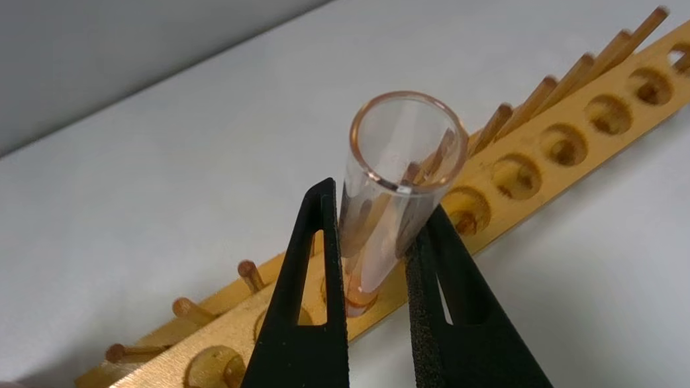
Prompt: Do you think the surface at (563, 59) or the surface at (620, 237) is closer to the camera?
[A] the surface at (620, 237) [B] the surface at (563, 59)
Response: A

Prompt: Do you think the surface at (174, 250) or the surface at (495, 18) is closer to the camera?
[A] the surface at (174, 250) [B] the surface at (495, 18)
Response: A

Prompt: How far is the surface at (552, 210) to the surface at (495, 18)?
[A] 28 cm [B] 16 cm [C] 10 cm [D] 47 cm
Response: B

